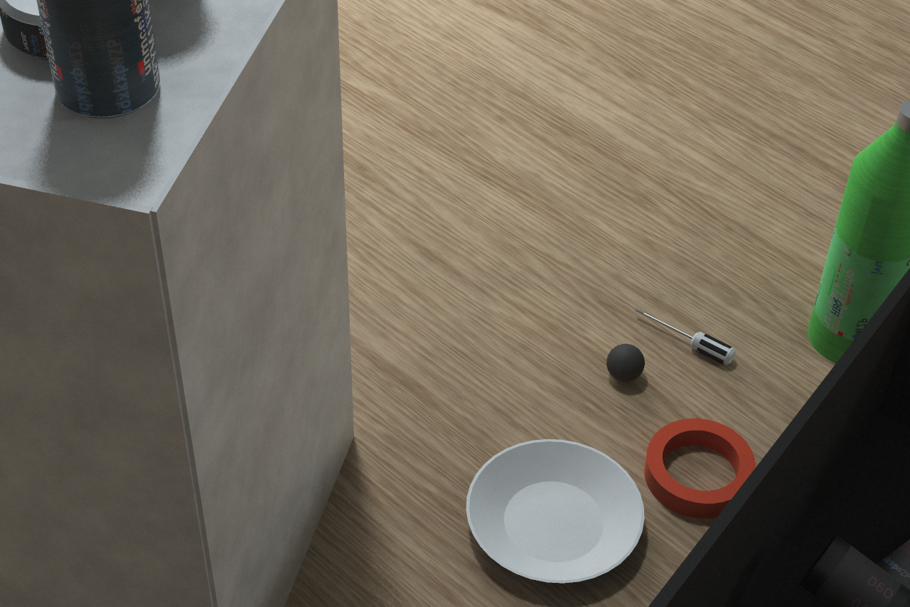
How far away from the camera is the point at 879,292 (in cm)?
156.1

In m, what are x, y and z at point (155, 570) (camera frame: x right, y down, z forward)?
(-0.230, 0.205, 1.185)

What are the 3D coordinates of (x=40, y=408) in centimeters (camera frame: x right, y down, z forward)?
(-28.9, 7.3, 107.4)

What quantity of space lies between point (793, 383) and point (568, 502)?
11.61 inches

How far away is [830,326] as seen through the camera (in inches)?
63.75

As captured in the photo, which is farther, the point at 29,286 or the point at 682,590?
the point at 682,590

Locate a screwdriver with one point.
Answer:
[704, 343]

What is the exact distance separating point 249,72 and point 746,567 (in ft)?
2.155

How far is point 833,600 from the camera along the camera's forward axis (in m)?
1.341

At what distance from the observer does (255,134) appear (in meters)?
1.058

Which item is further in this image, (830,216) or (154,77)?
(830,216)

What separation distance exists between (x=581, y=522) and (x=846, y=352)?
30.7 cm

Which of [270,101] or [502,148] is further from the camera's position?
[502,148]

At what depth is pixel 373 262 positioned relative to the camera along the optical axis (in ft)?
5.698

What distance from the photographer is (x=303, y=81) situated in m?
1.141

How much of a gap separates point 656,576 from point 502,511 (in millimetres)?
159

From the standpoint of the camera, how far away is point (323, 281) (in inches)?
51.79

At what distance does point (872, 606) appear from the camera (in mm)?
1326
